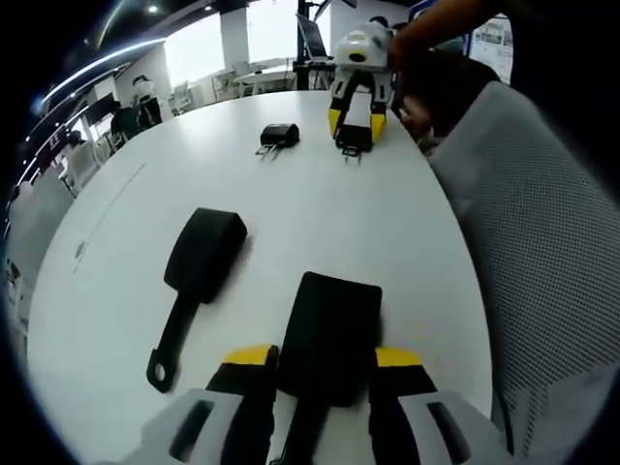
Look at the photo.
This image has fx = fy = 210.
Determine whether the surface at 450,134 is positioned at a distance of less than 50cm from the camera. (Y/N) Y
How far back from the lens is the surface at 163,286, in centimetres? 14.3
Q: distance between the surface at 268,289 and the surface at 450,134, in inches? 12.2
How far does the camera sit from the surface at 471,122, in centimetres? 18.0
